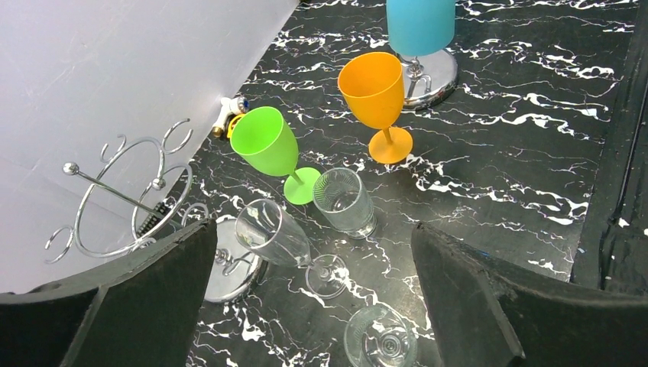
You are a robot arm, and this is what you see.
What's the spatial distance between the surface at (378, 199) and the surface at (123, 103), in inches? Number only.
19.2

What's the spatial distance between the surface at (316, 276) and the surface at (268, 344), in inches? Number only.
4.7

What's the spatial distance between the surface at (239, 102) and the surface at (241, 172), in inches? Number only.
6.6

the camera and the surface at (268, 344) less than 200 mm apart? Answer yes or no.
No

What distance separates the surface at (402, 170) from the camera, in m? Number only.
0.537

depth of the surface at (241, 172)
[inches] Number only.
26.1

